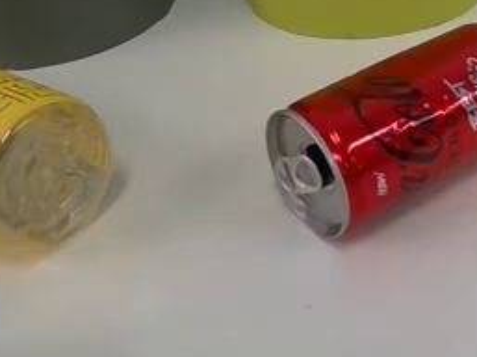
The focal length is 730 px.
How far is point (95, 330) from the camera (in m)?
0.26
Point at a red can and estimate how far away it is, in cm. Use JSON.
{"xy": [342, 157], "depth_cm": 25.3}
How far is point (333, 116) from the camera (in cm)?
26.2
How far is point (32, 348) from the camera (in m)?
0.25
